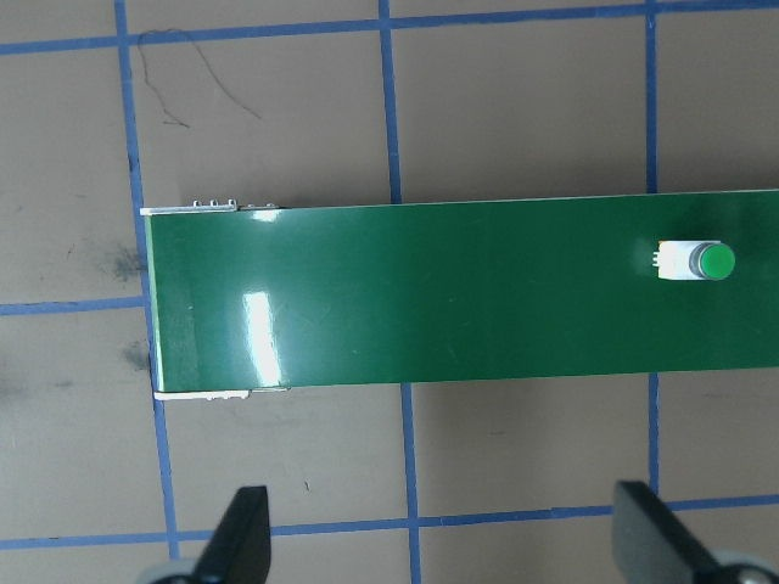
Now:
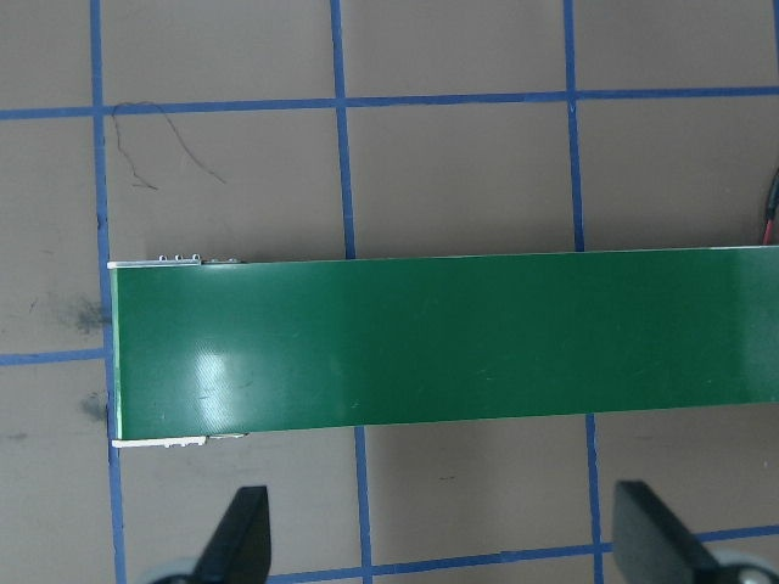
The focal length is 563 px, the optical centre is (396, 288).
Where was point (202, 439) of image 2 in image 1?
[245, 393]
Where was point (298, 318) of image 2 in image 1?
[341, 268]
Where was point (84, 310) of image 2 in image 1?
[121, 257]
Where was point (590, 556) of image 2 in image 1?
hidden
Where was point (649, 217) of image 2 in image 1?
[735, 152]
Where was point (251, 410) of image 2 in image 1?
[291, 365]
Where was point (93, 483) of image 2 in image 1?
[139, 430]
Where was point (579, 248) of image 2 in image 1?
[651, 188]
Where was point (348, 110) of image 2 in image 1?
[393, 32]
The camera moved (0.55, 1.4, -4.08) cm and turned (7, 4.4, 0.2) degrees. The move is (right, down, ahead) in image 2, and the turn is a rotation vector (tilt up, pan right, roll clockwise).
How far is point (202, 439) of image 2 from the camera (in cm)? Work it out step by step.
In image 1: (245, 393)
Lens distortion: small
Corrected for the turn = (245, 393) rotated by (-7, -4.4, -0.2) degrees = (192, 470)
Shift in y = 470 - 439 = 31 px
Pixels from centre = 470 - 288 = 182 px
Depth = (focal length × move down - pixels from centre × move ahead) / shift = (563 × 1.4 - 182 × (-4.08)) / 31 = (788.2 - (-742.56)) / 31 = 1530.76 / 31 = 49.4 cm
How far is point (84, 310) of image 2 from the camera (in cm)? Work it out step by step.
In image 1: (121, 257)
Lens distortion: small
Corrected for the turn = (121, 257) rotated by (-7, -4.4, -0.2) degrees = (65, 327)
Shift in x = 65 - 84 = -19 px
Pixels from centre = 65 - 396 = -331 px
Depth = (focal length × move right - pixels from centre × move ahead) / shift = (563 × 0.55 - (-331) × (-4.08)) / (-19) = (309.65 - 1350.48) / (-19) = -1040.83 / (-19) = 54.8 cm
